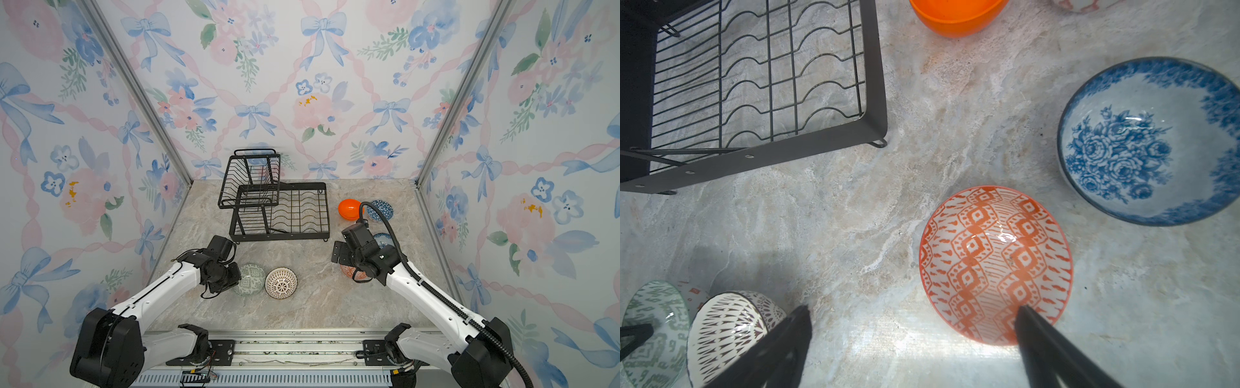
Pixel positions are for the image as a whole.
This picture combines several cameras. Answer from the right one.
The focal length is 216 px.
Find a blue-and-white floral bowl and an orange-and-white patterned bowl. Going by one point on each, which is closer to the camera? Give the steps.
Blue-and-white floral bowl: at (1150, 141), depth ≈ 19.1 cm
Orange-and-white patterned bowl: at (995, 265), depth ≈ 21.5 cm
Comparison: 19.1 < 21.5
Answer: blue-and-white floral bowl
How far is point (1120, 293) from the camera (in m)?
0.196
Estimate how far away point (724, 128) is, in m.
0.339
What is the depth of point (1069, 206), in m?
0.214
